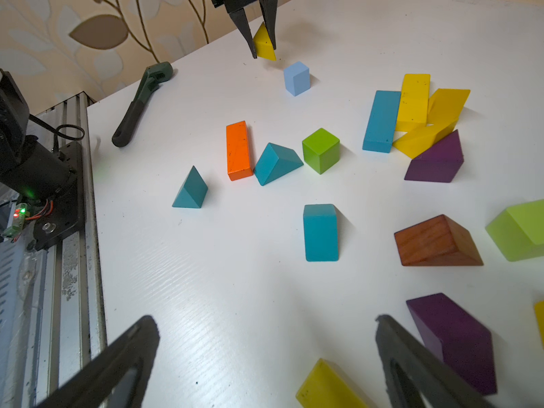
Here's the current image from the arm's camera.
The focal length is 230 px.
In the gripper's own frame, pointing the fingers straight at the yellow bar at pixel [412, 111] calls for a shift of 6.8 in right and 2.2 in up.
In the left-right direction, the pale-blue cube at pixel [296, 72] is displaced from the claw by 1.9 in right.
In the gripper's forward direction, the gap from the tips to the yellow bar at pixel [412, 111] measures 8.8 in.
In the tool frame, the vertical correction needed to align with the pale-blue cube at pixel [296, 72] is 3.7 in up.
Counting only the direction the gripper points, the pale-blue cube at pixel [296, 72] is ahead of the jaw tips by 12.6 in.
